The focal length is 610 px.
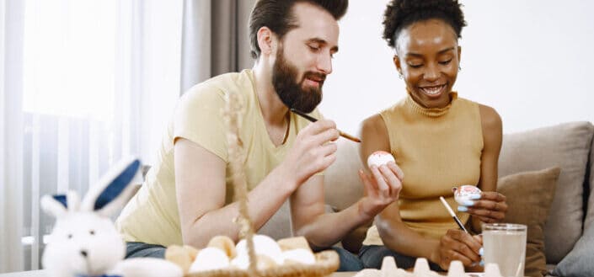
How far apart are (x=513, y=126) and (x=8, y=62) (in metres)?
2.05

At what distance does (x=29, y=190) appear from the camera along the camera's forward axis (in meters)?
2.43

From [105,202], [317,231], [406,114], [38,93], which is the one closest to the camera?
[105,202]

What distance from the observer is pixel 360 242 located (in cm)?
225

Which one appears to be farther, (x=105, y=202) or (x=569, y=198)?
(x=569, y=198)

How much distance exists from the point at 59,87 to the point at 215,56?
1.03 metres

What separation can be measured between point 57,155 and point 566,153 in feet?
6.48

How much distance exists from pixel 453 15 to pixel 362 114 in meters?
1.18

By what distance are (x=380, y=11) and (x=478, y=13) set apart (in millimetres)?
509

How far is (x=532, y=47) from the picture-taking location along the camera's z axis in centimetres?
257

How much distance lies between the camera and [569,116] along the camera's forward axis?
248 cm

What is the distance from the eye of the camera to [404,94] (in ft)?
9.63

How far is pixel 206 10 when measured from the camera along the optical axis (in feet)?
10.5

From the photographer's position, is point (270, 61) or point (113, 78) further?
point (113, 78)

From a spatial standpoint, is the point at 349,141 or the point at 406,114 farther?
the point at 349,141

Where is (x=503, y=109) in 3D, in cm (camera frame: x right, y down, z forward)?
(90, -12, 264)

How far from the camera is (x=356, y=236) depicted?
7.38 ft

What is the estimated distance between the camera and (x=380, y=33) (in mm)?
3059

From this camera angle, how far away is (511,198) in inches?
81.1

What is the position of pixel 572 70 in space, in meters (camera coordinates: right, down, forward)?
(1.12, -0.28, 2.46)

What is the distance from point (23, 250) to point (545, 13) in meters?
2.33

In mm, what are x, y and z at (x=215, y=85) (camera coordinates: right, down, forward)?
(-217, -141, 1613)

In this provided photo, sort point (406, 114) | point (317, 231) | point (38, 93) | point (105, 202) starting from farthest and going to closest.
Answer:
point (38, 93), point (406, 114), point (317, 231), point (105, 202)
